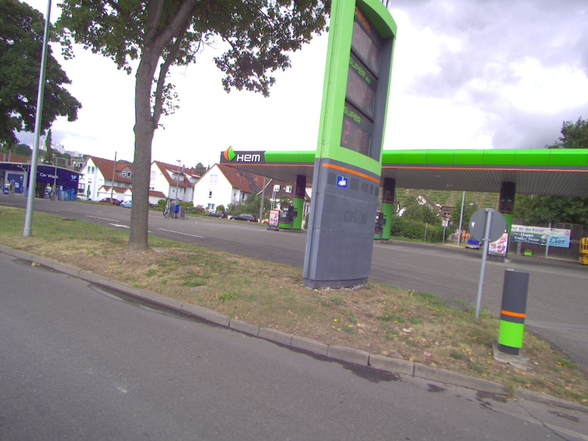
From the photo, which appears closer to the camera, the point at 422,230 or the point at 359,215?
the point at 359,215

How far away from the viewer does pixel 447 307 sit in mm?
6713

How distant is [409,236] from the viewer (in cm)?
5556

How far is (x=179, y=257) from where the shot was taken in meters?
8.63

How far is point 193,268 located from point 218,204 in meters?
64.4

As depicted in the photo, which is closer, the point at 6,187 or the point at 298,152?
the point at 298,152

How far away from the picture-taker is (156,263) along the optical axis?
7.91 metres

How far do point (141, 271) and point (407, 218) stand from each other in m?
63.8

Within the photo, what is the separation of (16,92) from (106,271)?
15481 millimetres

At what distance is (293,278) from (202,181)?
6860 centimetres

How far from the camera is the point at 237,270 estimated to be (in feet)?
24.8

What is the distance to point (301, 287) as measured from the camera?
21.6 feet

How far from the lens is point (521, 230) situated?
116ft

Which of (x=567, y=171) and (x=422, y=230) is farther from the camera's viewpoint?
(x=422, y=230)

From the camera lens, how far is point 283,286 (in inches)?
257

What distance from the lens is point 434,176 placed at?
22.8m

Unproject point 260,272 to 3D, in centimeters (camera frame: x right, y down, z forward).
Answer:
(-70, 104, 757)

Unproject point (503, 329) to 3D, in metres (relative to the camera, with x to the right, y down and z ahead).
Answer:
(3.34, 1.68, 5.70)

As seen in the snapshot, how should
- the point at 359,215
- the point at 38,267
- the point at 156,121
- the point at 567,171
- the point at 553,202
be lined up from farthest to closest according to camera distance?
the point at 553,202, the point at 567,171, the point at 156,121, the point at 38,267, the point at 359,215

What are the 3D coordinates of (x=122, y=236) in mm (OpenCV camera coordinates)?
(-5548, 518, 11845)

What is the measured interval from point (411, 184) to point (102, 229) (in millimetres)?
21612

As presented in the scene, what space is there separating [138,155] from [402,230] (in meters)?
51.4

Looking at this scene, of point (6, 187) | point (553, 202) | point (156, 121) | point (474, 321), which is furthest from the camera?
point (6, 187)
